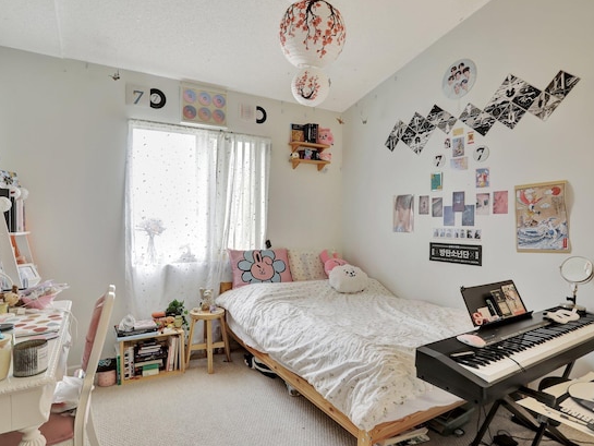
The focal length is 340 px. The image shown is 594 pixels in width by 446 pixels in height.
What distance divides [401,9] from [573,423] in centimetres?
261

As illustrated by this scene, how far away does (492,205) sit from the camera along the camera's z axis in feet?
8.06

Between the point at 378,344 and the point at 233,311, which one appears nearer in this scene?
the point at 378,344

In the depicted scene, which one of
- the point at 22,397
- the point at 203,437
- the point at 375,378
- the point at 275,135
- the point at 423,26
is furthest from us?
the point at 275,135

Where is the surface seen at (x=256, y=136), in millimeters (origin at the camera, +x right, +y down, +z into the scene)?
(-402, -865, 3463)

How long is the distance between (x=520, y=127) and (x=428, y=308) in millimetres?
1447

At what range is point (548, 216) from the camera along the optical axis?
2148mm

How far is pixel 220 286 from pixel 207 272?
7.5 inches

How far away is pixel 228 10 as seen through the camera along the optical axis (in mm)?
2351

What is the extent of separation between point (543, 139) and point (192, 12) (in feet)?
8.12

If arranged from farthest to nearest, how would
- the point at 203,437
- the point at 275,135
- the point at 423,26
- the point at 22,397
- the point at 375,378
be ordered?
the point at 275,135 > the point at 423,26 > the point at 203,437 > the point at 375,378 > the point at 22,397

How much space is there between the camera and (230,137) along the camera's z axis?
3331mm

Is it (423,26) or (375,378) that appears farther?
(423,26)

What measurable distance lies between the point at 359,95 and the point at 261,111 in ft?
3.51

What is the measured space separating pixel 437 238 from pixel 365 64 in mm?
1685

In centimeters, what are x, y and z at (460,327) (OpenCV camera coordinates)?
(104, 67, 214)

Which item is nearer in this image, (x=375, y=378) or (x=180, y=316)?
(x=375, y=378)

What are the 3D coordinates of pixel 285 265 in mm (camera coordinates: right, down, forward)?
(-117, 429, 3441)

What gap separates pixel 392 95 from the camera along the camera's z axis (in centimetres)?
331

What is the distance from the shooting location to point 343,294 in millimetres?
3044

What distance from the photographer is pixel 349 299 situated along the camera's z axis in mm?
2899

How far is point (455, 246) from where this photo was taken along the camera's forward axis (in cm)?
270

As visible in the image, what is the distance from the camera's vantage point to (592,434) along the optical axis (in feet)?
3.57
